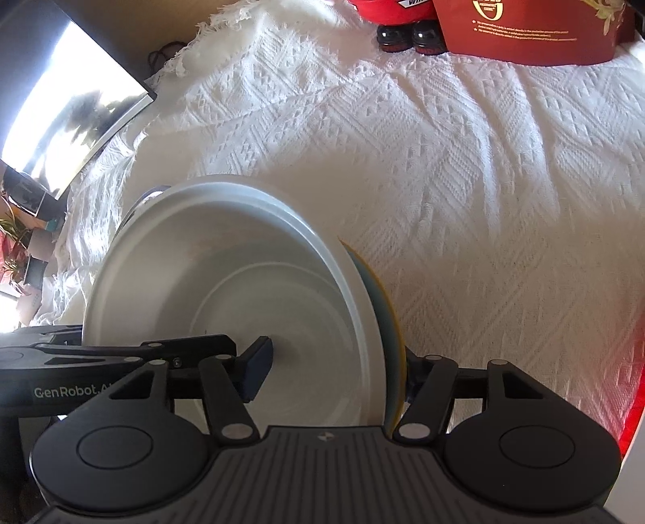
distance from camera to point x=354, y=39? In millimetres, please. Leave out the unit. 267
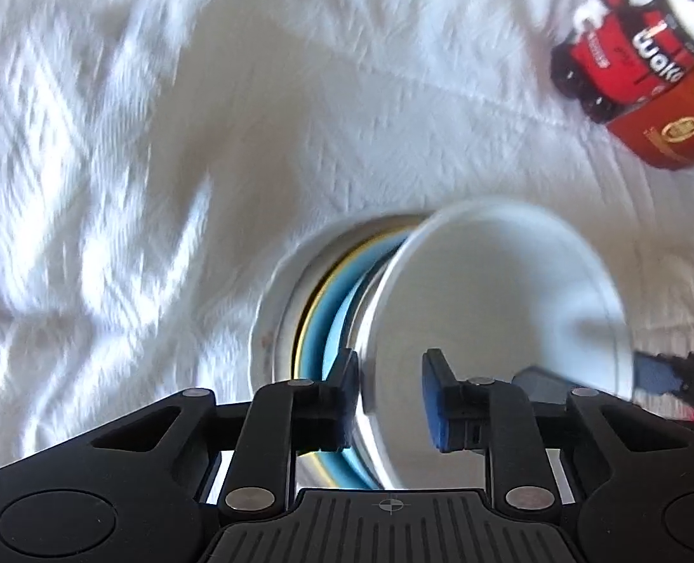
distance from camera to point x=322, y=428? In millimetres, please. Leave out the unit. 102
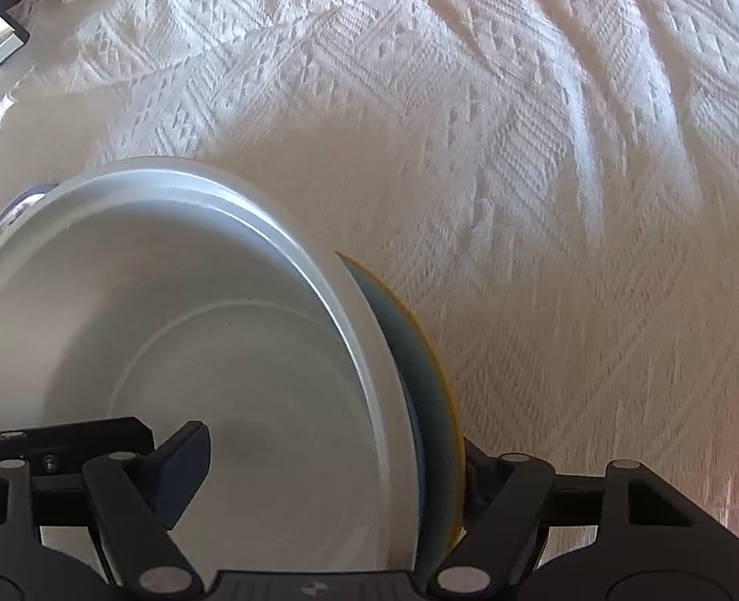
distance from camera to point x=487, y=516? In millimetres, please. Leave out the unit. 72
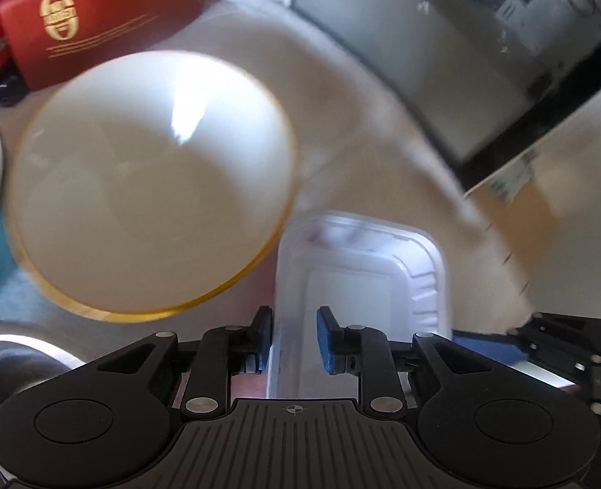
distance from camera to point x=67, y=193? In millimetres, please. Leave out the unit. 127
